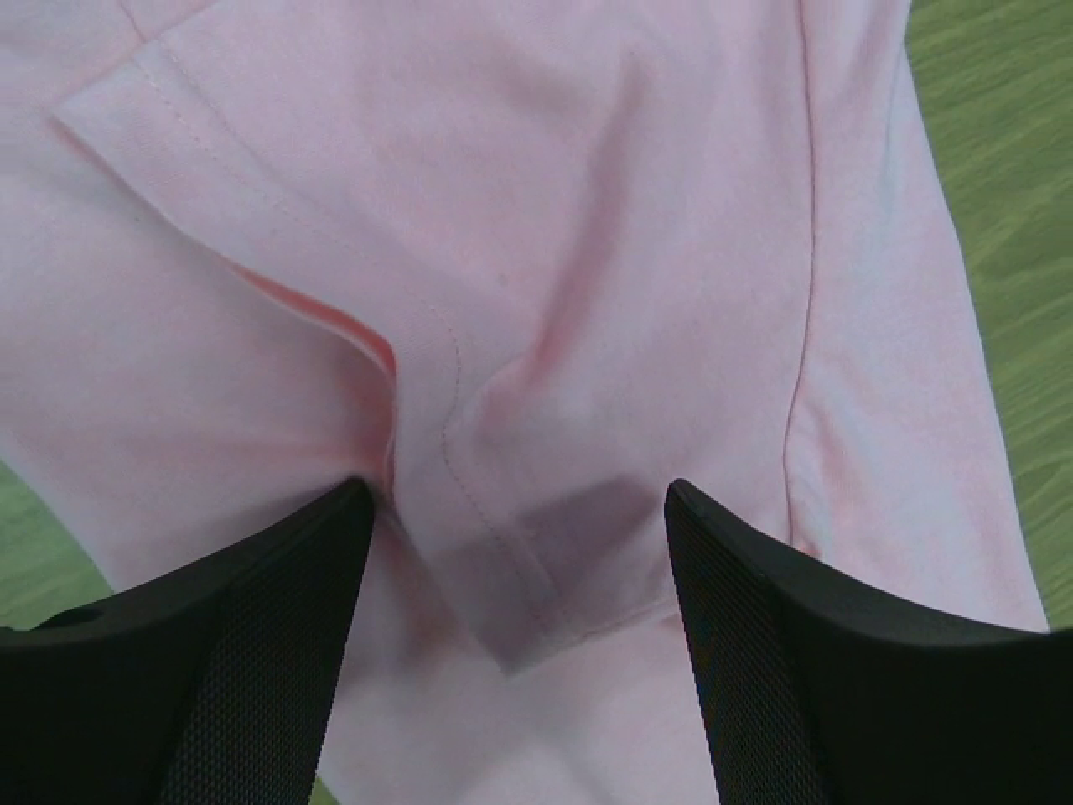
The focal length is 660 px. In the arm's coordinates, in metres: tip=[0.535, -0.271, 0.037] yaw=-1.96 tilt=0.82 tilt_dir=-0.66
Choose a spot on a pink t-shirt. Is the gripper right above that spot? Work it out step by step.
Pink t-shirt: at (527, 264)
Spot straight below the gripper: (505, 486)
Offset right in the picture: about 0.006 m
Offset up in the picture: about 0.052 m
Picture right, in the arm's axes = (cos(yaw), sin(yaw)) = (cos(-1.96), sin(-1.96)) = (-0.379, -0.925)
Picture up, in the arm's axes = (-sin(yaw), cos(yaw)) = (0.925, -0.379)
Move = offset right * picture right + offset up * picture up = 0.006 * (-0.379, -0.925) + 0.052 * (0.925, -0.379) = (0.046, -0.025) m
New position = tip + move = (0.535, -0.271) + (0.046, -0.025) = (0.581, -0.296) m
Length of the move = sqrt(0.046^2 + (-0.025)^2) = 0.052 m
Lined up (within 0.02 m)? 0.052 >= 0.02, so no
